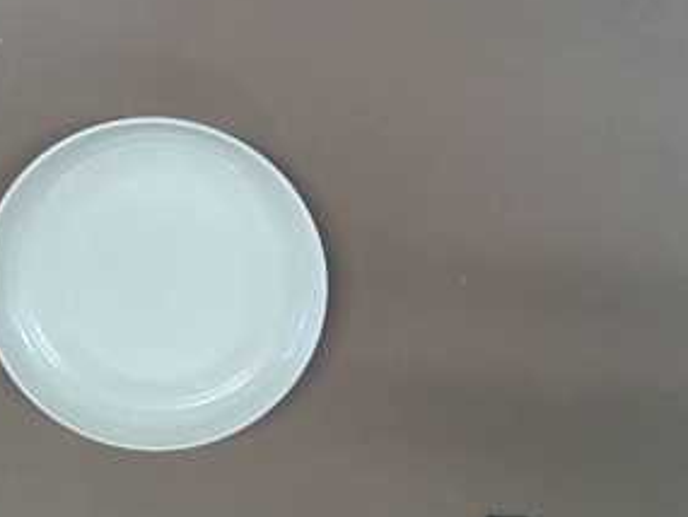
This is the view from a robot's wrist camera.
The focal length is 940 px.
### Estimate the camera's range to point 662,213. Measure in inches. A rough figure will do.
23 in

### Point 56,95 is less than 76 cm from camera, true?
Yes

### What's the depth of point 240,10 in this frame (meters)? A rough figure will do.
0.52 m

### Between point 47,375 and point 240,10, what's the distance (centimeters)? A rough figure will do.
24 cm

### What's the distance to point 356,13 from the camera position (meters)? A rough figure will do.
0.53 m

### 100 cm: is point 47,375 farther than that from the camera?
No

